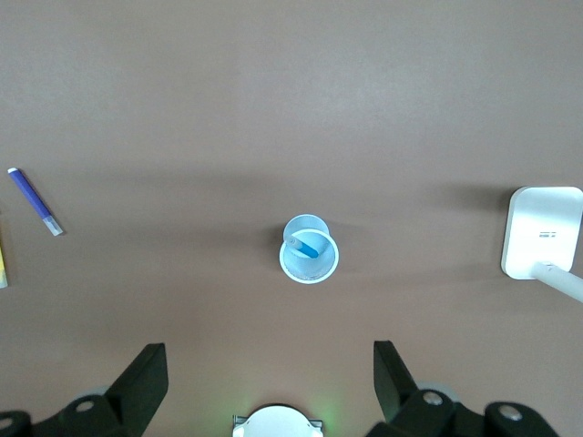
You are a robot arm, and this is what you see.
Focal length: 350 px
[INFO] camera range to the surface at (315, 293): 662 mm
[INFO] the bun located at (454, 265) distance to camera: Not in this picture
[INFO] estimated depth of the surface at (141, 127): 589 mm
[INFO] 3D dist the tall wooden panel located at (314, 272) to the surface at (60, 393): Not in view
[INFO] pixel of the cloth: No cloth in this image
